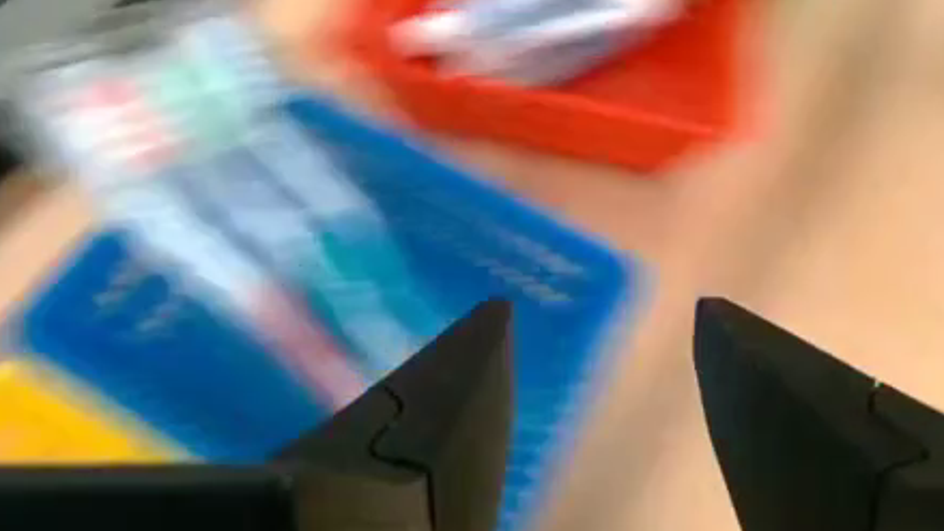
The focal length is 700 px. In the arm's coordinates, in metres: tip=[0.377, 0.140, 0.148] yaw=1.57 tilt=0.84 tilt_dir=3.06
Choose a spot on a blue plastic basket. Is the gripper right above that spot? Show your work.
Blue plastic basket: at (112, 325)
Going straight down, the gripper lands at: (551, 445)
Offset right in the picture ≈ -0.138 m
Offset up in the picture ≈ 0.038 m
Picture right, in the arm's axes = (cos(yaw), sin(yaw)) = (cos(1.57), sin(1.57)) = (0.001, 1.000)
Picture up, in the arm's axes = (-sin(yaw), cos(yaw)) = (-1.000, 0.001)
Move = offset right * picture right + offset up * picture up = -0.138 * (0.001, 1.000) + 0.038 * (-1.000, 0.001) = (-0.038, -0.138) m
Target = tip + move = (0.377, 0.140) + (-0.038, -0.138) = (0.339, 0.002) m
Length of the move = sqrt((-0.038)^2 + (-0.138)^2) = 0.143 m
Lined up (within 0.02 m)? 0.143 >= 0.02, so no
